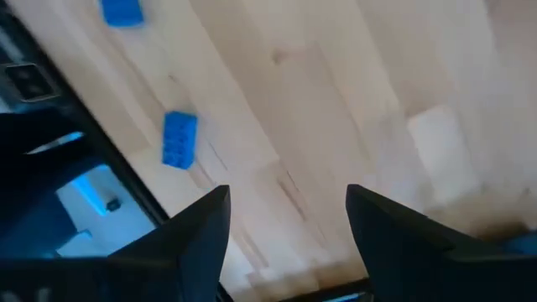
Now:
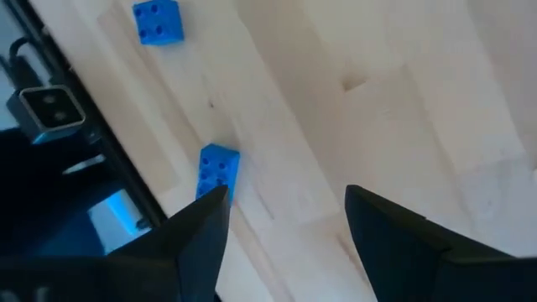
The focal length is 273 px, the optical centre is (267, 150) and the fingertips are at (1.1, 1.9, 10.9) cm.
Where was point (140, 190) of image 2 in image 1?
[114, 155]
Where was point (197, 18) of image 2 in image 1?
[157, 9]
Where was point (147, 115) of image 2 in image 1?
[115, 88]
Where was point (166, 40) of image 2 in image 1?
[129, 24]
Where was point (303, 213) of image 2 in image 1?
[250, 164]
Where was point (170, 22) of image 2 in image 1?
[132, 7]
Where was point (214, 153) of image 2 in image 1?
[176, 119]
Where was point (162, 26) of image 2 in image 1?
[125, 11]
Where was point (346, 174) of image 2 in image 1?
[281, 130]
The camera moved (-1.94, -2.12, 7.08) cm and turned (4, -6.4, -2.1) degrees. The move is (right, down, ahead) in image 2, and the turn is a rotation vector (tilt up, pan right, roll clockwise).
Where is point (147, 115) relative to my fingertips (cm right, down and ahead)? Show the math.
Match in image 1: (115, 88)
Lens distortion: small
Corrected for the turn = (115, 88) rotated by (-4, 6.4, 2.1) degrees = (156, 106)
Parallax in x = 156 - 147 = 9 px, too small to triangulate
Depth ≈ 28.2 cm
Right of the camera = (x - centre x) × depth / focal length = (147 - 267) × 28.2 / 273 = -12.4 cm
Down from the camera = (y - centre y) × depth / focal length = (115 - 150) × 28.2 / 273 = -3.6 cm
From the fingertips = (right, down, depth) - fingertips = (-12.4, -3.6, 28.2) - (1.1, 1.9, 10.9) = (-13.5, -5.5, 17.3) cm
Between the fingers? no
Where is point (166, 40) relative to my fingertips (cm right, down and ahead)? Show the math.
Match in image 1: (129, 24)
Lens distortion: small
Corrected for the turn = (129, 24) rotated by (-4, 6.4, 2.1) degrees = (173, 48)
Parallax in y = 48 - 40 = 8 px, too small to triangulate
Depth ≈ 23.1 cm
Right of the camera = (x - centre x) × depth / focal length = (166 - 267) × 23.1 / 273 = -8.5 cm
Down from the camera = (y - centre y) × depth / focal length = (40 - 150) × 23.1 / 273 = -9.3 cm
From the fingertips = (right, down, depth) - fingertips = (-8.5, -9.3, 23.1) - (1.1, 1.9, 10.9) = (-9.6, -11.2, 12.2) cm
Between the fingers? no
